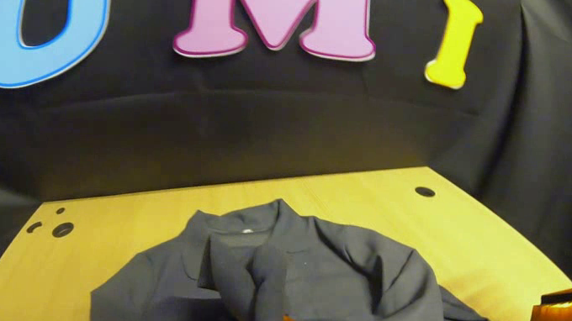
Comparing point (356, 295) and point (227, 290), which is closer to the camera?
point (227, 290)

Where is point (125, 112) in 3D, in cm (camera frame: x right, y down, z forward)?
(-28.5, -11.1, 42.3)

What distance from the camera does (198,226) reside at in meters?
0.429

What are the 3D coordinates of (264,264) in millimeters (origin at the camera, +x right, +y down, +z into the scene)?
(-13, 72, 152)

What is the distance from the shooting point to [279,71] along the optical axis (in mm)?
461

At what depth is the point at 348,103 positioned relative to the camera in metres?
0.540

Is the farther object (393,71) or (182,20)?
(393,71)

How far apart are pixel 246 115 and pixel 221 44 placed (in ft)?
0.536

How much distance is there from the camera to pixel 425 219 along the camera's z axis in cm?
48.4

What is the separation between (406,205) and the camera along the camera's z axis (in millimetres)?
540

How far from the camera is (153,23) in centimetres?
34.7

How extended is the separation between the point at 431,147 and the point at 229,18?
61.7 cm

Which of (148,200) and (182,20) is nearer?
(182,20)

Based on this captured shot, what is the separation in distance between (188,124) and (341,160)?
0.360 m

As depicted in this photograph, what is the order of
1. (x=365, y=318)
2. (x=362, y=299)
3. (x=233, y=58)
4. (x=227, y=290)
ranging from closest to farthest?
1. (x=227, y=290)
2. (x=365, y=318)
3. (x=362, y=299)
4. (x=233, y=58)

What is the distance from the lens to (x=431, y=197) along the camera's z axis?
56.7cm

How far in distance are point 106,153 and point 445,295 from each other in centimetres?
66.2

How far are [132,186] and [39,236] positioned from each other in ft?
0.847

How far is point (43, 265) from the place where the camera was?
0.968ft

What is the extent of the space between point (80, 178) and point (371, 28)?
0.701m

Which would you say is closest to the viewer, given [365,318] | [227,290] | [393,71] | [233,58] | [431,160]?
[227,290]

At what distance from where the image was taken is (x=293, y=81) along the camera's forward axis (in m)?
0.480

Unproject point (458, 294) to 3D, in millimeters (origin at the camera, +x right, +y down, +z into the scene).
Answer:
(260, 207, 289)
